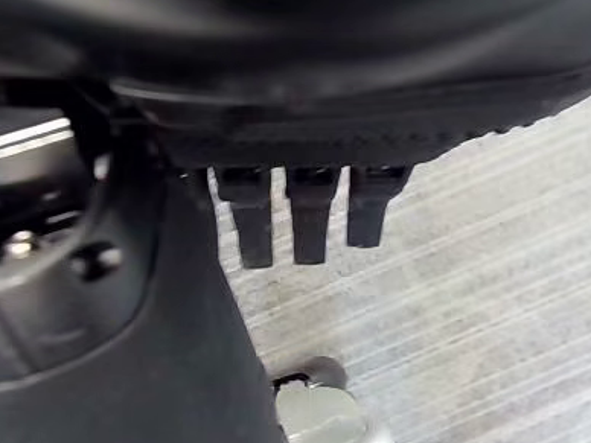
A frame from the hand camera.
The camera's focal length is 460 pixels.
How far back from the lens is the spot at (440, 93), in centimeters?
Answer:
Approx. 6.2 centimeters
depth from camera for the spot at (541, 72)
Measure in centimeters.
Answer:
Approx. 6.3 centimeters
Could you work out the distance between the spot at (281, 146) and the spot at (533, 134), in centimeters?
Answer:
Approx. 59.2 centimeters
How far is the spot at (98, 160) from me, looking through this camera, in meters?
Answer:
Approx. 0.062 meters
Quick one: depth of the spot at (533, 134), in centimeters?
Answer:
Approx. 57.2 centimeters
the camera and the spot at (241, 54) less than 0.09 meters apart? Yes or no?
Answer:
Yes
